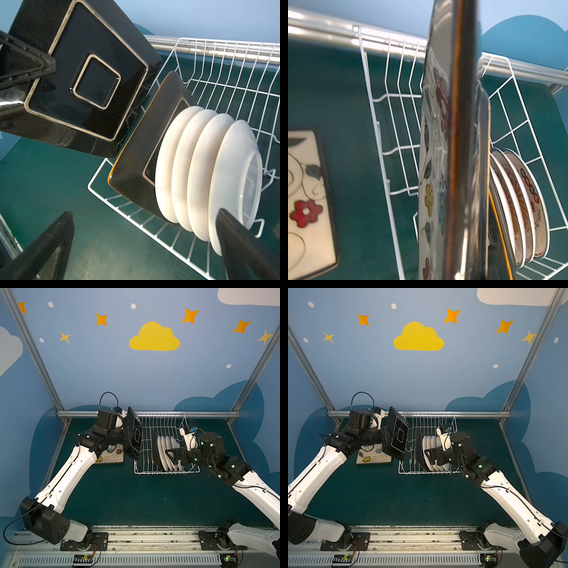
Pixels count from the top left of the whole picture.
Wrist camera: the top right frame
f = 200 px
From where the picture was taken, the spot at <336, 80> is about 0.436 meters away.
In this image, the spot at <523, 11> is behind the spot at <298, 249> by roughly 0.155 meters.
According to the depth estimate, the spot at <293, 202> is 0.326 meters from the camera.
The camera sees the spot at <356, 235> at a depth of 0.339 meters.
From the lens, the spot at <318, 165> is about 0.356 meters away.
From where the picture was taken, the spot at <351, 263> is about 0.322 meters away.
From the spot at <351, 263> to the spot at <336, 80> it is 0.304 meters.
